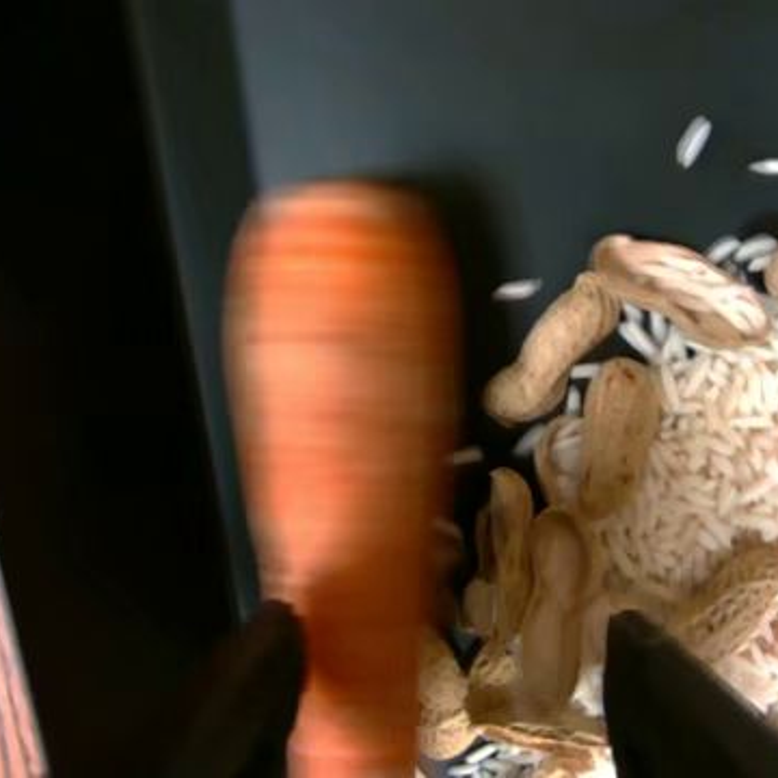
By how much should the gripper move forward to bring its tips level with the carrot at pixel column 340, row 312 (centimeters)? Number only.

1.6

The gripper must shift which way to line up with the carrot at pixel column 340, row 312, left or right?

left

